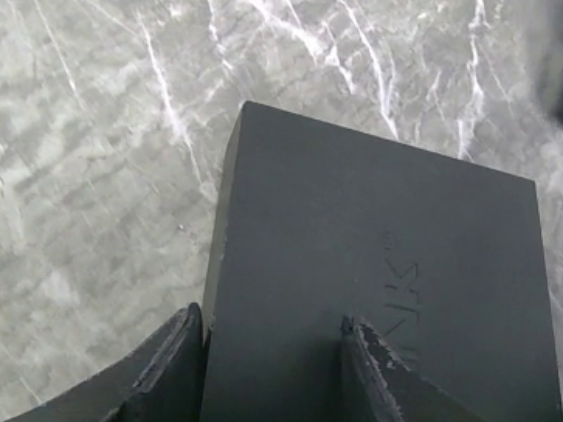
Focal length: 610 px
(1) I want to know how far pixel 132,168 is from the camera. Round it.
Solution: Approx. 0.19 m.
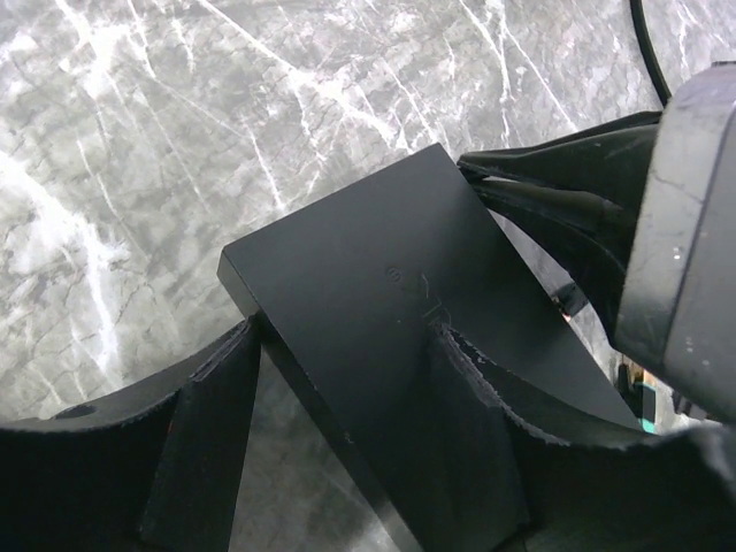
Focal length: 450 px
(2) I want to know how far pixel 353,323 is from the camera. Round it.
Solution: Approx. 0.14 m.
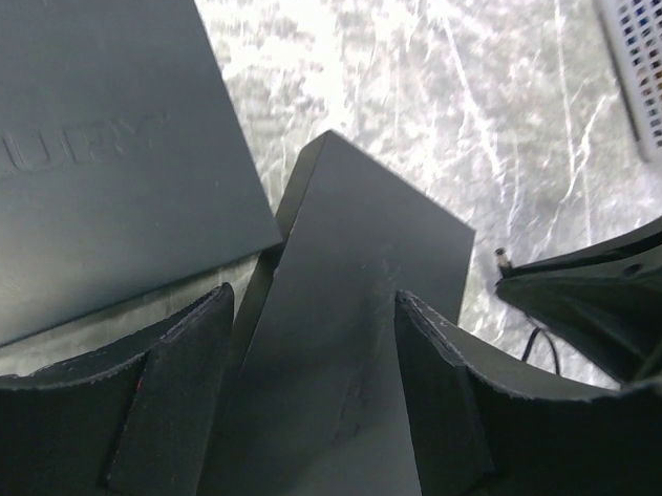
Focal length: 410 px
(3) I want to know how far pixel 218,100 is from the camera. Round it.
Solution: Approx. 0.15 m.
